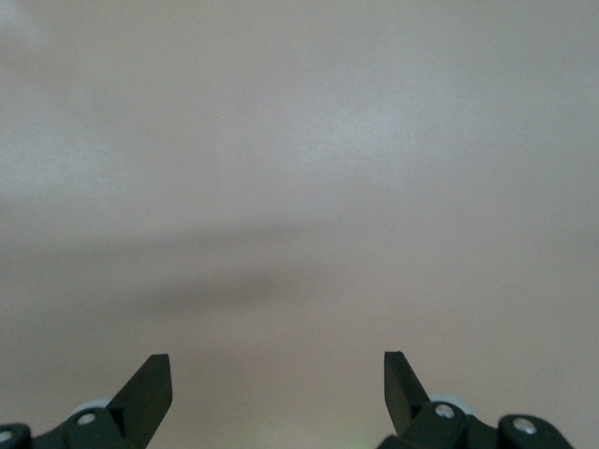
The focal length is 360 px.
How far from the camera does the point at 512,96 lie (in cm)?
59.1

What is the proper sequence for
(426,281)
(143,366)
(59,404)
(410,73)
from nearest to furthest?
(143,366) < (410,73) < (426,281) < (59,404)

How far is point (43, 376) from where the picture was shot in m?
0.680

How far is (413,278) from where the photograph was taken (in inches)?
25.28

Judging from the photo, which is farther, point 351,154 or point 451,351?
point 451,351

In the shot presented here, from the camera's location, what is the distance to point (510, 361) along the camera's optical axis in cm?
66.2

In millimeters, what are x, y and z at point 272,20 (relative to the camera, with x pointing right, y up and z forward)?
(-47, 332, 580)

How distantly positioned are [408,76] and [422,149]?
12.1 cm

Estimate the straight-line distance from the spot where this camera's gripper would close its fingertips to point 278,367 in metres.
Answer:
0.548

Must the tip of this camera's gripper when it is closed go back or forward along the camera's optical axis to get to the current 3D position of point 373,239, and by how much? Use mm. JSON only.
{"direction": "forward", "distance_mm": 469}

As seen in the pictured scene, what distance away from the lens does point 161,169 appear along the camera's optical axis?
61.9 centimetres

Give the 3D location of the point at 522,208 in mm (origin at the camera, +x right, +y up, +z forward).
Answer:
(381, 31, 620)

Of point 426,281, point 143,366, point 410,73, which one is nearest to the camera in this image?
point 143,366

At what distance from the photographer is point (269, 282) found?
0.647m

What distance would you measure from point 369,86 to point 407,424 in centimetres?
56.4

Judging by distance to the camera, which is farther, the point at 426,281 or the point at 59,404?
the point at 59,404

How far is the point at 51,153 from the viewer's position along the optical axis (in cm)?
61.8

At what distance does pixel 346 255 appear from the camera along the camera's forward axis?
2.093 ft

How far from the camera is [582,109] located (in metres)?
0.591

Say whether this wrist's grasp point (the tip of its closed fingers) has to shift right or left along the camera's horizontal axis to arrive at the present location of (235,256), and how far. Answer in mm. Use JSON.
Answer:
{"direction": "left", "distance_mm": 107}

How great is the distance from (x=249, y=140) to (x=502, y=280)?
50.6 cm

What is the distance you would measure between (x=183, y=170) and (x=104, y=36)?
0.250 metres

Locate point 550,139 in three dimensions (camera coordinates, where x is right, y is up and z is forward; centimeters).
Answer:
(41.6, 14.4, 60.0)

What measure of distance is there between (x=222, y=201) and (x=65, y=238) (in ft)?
0.953

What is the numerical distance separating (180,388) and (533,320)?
66.6cm

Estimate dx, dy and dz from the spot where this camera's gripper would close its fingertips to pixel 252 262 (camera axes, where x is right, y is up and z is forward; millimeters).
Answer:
(-77, -5, 478)

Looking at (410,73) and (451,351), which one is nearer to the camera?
(410,73)
